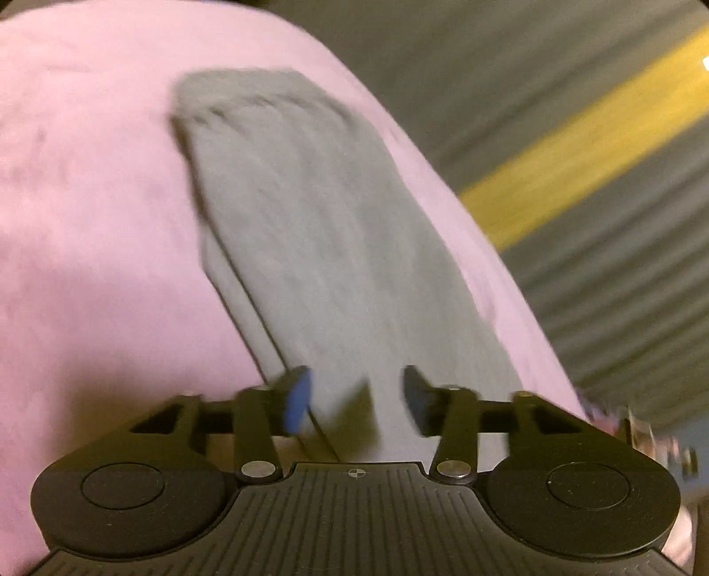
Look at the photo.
- Depth of the point at (590, 83) from the viewer?
- I'd estimate 0.704 meters.
- Depth of the point at (530, 230) from the viewer?
- I'd estimate 1.060 meters.
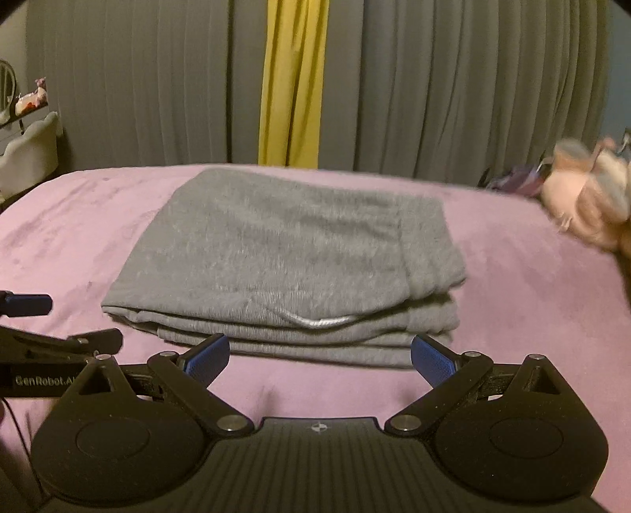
- Depth of the point at (383, 118) from the viewer?
- I'd estimate 1.083 meters.
- Depth of the point at (157, 65) from the viewer?
- I'd estimate 0.925 meters.
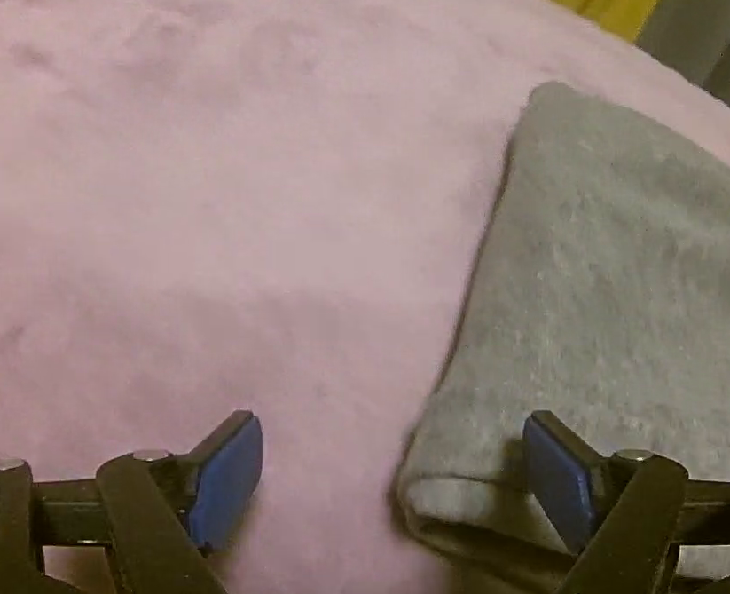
- Depth of the point at (690, 315) from the viewer?
- I'd estimate 0.223 meters.
- Depth of the point at (279, 66) from the viewer?
- I'd estimate 0.296 meters.
